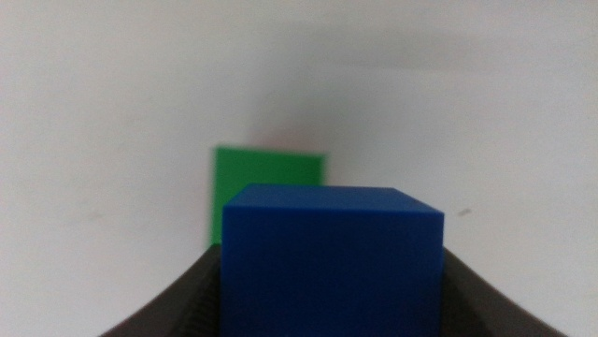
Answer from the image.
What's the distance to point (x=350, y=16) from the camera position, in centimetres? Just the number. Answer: 29.6
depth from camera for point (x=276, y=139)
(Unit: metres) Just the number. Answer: 0.288
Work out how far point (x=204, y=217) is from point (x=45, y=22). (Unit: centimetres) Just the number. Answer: 17.2
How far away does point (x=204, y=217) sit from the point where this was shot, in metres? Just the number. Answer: 0.283
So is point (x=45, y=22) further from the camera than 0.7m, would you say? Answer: No
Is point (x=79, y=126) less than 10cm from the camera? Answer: No
